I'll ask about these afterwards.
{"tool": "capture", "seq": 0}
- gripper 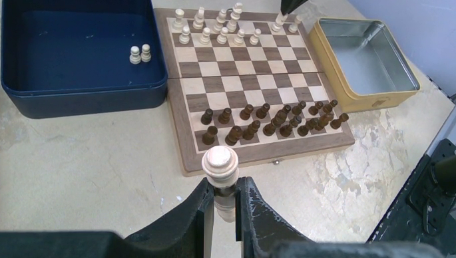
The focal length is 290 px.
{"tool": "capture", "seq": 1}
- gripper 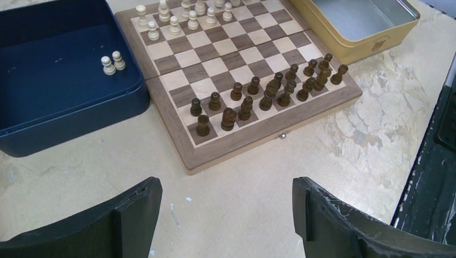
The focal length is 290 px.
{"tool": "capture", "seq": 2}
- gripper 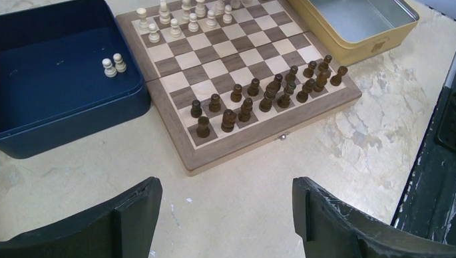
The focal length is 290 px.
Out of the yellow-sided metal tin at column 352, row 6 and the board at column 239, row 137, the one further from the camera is the yellow-sided metal tin.
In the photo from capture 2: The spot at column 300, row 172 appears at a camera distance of 384 mm.
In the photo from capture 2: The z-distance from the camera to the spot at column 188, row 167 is 350 mm.
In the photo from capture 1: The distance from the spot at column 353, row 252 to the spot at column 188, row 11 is 459 mm.
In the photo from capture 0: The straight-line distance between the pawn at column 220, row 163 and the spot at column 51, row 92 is 300 mm.
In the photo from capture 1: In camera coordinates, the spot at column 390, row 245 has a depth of 63 mm.
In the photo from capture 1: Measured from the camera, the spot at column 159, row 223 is 336 mm away.
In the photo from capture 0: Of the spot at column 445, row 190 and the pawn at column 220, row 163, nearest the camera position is the pawn at column 220, row 163.
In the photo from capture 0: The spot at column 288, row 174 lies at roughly 434 mm from the camera.
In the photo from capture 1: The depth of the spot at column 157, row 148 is 381 mm.
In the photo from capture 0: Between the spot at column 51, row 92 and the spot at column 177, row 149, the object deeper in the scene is the spot at column 177, row 149.
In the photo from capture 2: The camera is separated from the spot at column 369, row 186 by 382 mm.
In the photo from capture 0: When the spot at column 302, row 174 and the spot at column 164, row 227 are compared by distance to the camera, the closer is the spot at column 164, row 227.
